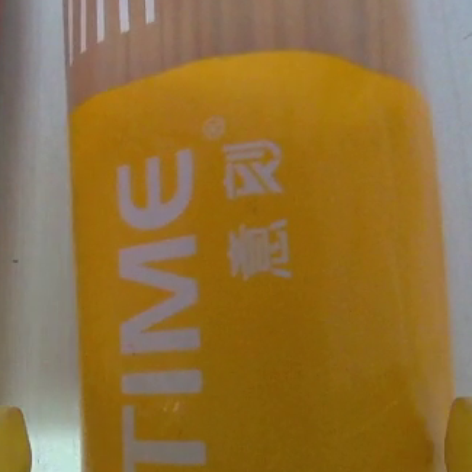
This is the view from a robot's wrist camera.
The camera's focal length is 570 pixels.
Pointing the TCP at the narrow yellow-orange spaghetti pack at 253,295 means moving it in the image up.
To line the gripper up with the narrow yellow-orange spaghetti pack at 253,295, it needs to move 0.2 cm to the right.
